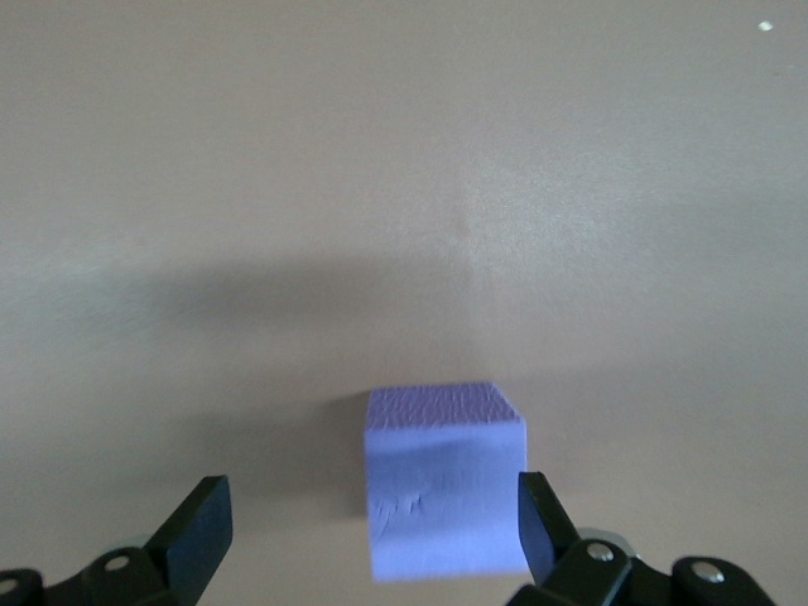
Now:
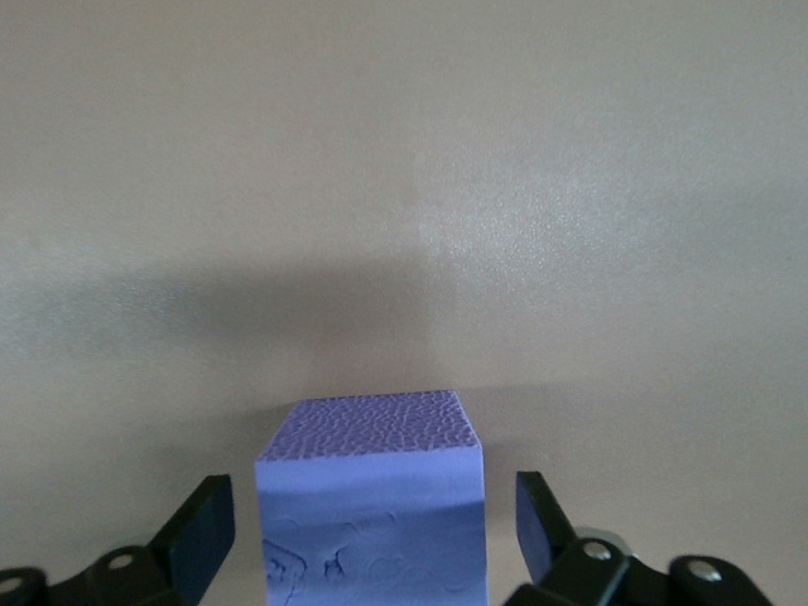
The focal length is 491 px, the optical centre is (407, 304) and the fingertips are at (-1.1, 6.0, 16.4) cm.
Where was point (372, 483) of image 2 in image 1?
[448, 447]
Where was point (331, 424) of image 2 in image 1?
[407, 407]
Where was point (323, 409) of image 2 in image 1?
[395, 396]
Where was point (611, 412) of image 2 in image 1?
[635, 398]
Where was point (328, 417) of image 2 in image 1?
[402, 401]
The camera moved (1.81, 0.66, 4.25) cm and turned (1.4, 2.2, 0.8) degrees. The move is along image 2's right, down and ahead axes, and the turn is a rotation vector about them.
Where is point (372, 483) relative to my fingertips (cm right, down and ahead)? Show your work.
In image 1: (448, 447)
Lens distortion: small
With the camera's turn undone = (448, 447) rotated by (-1.4, -2.2, -0.8) degrees = (431, 459)
Disparity in x = 431 - 372 = 59 px
Pixels from centre = 431 - 407 = 24 px
Depth = (focal length · move right - pixels from centre · move ahead) / disparity = (491 · 1.81 - 24 · 4.25) / 59 = (888.71 - 102) / 59 = 786.71 / 59 = 13.3 cm
Right of the camera = (x - centre x) · depth / focal length = (372 - 407) · 13.3 / 491 = -0.9 cm
Down from the camera = (y - centre y) · depth / focal length = (483 - 304) · 13.3 / 491 = 4.8 cm
Offset = (right, down, depth) - fingertips = (-0.9, 4.8, 13.3) - (-1.1, 6.0, 16.4) = (0.2, -1.2, -3.1) cm
Between the fingers? maybe
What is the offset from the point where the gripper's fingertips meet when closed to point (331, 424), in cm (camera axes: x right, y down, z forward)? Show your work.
In image 1: (407, 407)
Lens distortion: small
With the camera's turn undone = (407, 407) rotated by (-1.4, -2.2, -0.8) degrees = (390, 420)
Disparity in x = 390 - 331 = 59 px
Pixels from centre = 390 - 407 = -17 px
Depth = (focal length · move right - pixels from centre · move ahead) / disparity = (491 · 1.81 - (-17) · 4.25) / 59 = (888.71 - (-72.25)) / 59 = 960.96 / 59 = 16.3 cm
Right of the camera = (x - centre x) · depth / focal length = (331 - 407) · 16.3 / 491 = -2.5 cm
Down from the camera = (y - centre y) · depth / focal length = (424 - 304) · 16.3 / 491 = 4.0 cm
Offset = (right, down, depth) - fingertips = (-2.5, 4.0, 16.3) - (-1.1, 6.0, 16.4) = (-1.4, -2.0, -0.1) cm
Between the fingers? no
